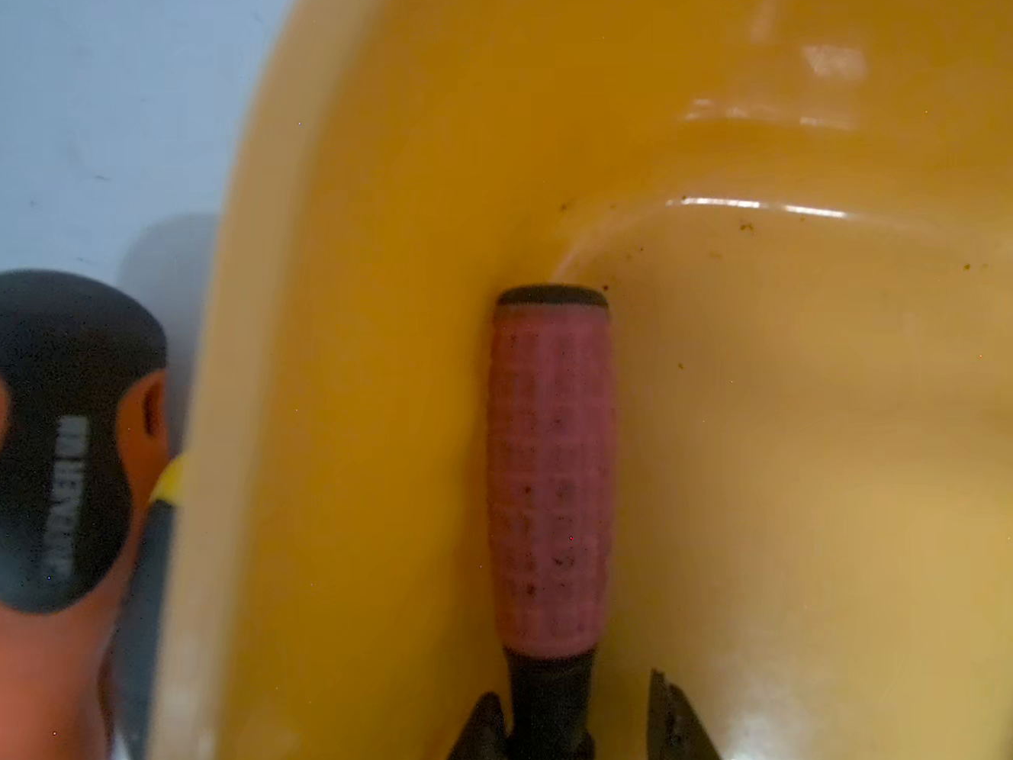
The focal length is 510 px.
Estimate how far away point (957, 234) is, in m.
0.093
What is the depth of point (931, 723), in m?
0.100
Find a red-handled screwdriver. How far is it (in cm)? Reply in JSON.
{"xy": [551, 381], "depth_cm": 7.5}
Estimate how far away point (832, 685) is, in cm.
10.0
